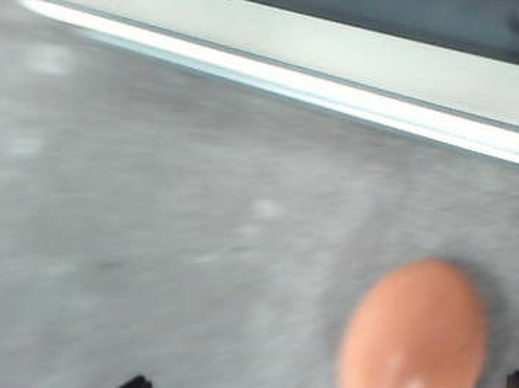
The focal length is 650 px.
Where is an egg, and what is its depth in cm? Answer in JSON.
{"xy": [415, 350], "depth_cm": 19.0}
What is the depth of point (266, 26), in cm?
22.6
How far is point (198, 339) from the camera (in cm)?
24.4
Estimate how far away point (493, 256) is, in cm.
23.2
